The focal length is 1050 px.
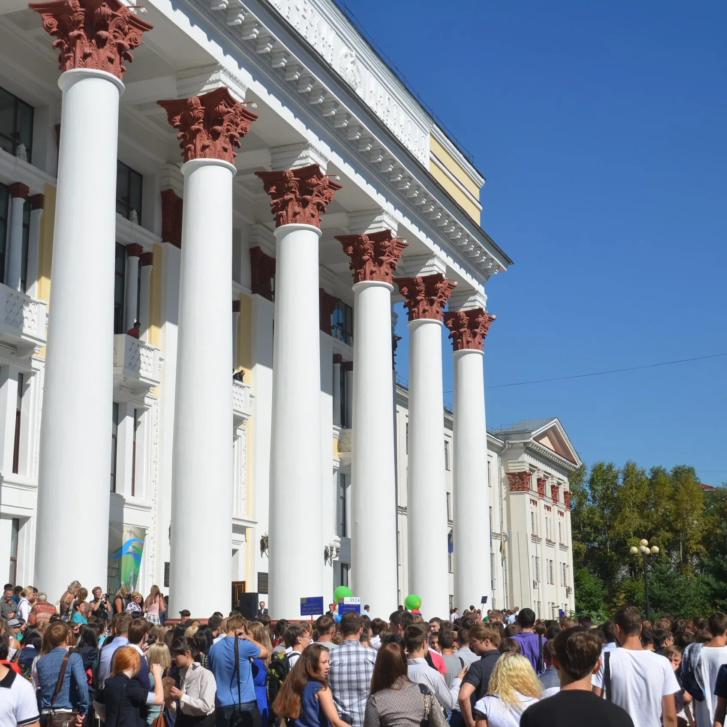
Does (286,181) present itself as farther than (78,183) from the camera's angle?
Yes

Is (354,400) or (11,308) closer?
(11,308)

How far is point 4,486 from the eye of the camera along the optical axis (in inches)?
811

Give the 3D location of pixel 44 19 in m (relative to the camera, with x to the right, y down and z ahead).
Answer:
(-5.12, -5.52, 16.88)

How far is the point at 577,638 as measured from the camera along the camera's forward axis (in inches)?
195

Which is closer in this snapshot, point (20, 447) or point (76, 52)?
point (76, 52)

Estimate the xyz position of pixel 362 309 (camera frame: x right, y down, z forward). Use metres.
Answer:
(-0.03, -1.42, 27.56)

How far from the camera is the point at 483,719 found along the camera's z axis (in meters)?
6.20

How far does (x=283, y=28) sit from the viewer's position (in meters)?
21.4

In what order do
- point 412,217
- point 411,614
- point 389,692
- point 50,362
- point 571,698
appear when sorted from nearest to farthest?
point 571,698
point 389,692
point 411,614
point 50,362
point 412,217

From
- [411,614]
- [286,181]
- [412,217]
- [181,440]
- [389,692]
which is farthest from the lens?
[412,217]

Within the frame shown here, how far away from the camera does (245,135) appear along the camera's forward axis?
22359 mm

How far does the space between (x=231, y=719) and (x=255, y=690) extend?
0.53m

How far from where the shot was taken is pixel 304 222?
2336 centimetres

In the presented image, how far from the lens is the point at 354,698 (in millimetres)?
7840

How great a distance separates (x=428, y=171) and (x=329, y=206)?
123 inches

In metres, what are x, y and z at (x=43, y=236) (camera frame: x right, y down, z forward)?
(-6.78, -2.70, 22.33)

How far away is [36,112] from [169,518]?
9.58m

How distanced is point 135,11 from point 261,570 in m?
15.8

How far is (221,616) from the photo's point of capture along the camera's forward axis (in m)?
12.8

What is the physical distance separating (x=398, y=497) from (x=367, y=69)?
22540 millimetres

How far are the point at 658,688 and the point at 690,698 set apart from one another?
270 cm

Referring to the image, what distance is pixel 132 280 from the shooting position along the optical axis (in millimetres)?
25172
